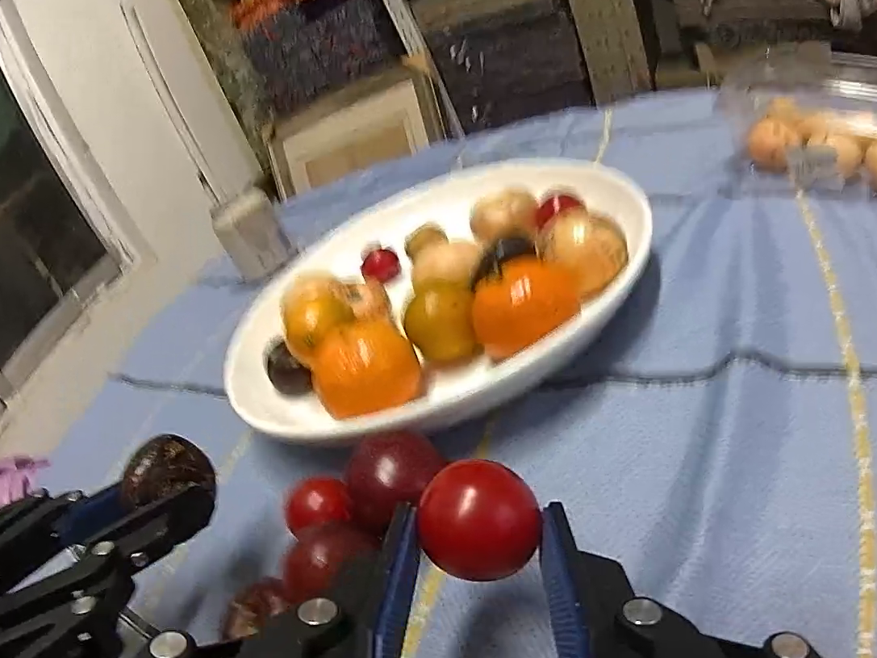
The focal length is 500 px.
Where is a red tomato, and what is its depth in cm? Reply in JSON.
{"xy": [480, 530], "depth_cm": 11.2}
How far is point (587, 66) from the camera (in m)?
1.044
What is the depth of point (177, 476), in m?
0.158
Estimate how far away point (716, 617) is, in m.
0.124
